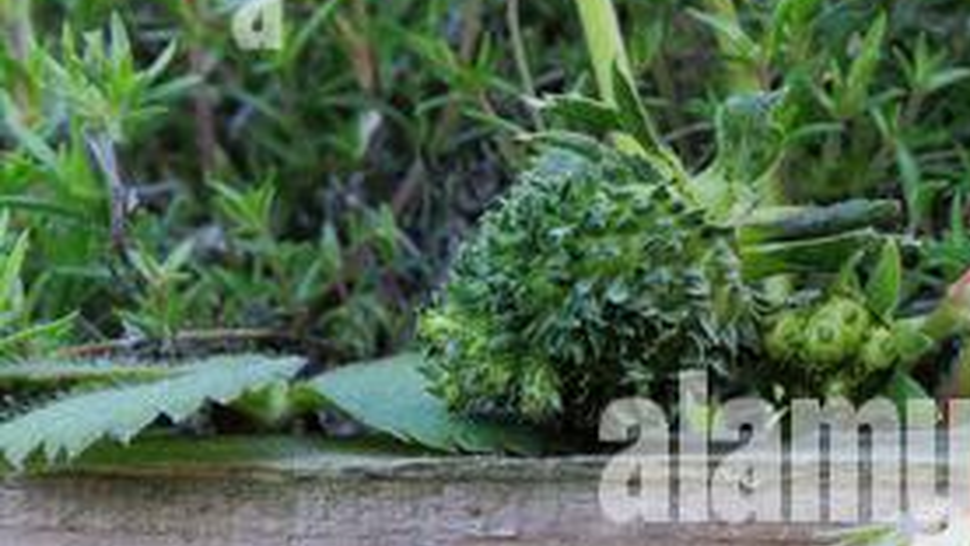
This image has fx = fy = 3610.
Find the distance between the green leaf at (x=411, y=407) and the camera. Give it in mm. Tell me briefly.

The distance between the lens and the green leaf at (x=411, y=407) is 377 millimetres.

